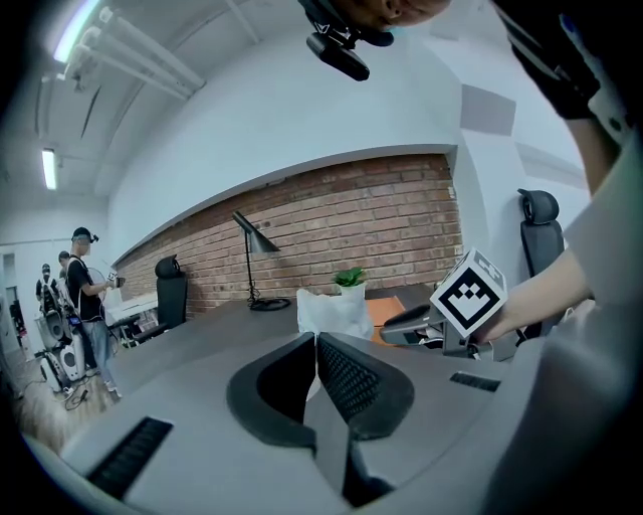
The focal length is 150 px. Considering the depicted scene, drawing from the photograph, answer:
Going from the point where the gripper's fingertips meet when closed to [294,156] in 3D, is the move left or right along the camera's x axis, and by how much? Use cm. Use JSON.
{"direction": "left", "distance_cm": 13.0}

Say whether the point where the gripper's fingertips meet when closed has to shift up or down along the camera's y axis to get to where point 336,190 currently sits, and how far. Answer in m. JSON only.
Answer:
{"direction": "up", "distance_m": 0.411}

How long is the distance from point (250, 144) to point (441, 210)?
1.111m

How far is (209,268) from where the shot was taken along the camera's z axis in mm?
1017

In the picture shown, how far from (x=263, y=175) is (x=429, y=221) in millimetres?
900

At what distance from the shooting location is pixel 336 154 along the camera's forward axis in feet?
2.024

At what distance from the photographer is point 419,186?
0.676m

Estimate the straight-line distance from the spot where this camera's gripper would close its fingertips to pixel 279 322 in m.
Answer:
0.542

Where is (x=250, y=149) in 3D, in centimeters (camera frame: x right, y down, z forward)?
(-38.7, -60.3, 69.8)

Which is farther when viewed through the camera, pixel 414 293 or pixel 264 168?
pixel 264 168

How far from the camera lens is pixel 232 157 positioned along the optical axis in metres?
0.726

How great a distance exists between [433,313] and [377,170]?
0.772m

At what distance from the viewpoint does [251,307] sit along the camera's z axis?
0.746 metres

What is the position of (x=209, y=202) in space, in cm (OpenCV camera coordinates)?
(-74.1, -36.6, 85.2)

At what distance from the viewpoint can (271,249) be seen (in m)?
0.722

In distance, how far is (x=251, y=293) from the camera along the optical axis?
0.764m

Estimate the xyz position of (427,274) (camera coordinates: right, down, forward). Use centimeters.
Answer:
(57.7, 9.1, 71.0)

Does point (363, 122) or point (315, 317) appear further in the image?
point (363, 122)

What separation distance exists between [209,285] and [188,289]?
0.344m

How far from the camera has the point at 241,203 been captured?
2.951ft

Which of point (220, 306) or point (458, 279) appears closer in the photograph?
point (458, 279)

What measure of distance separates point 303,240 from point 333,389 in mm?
780

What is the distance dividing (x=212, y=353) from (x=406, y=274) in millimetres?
906

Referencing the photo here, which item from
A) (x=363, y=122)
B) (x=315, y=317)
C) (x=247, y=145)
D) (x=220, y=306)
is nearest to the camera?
(x=315, y=317)

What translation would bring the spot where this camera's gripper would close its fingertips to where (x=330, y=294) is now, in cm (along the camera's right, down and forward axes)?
(4.8, 15.5, 72.1)

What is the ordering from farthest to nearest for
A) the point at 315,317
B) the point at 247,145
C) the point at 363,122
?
the point at 247,145
the point at 363,122
the point at 315,317

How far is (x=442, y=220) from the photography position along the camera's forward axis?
0.666m
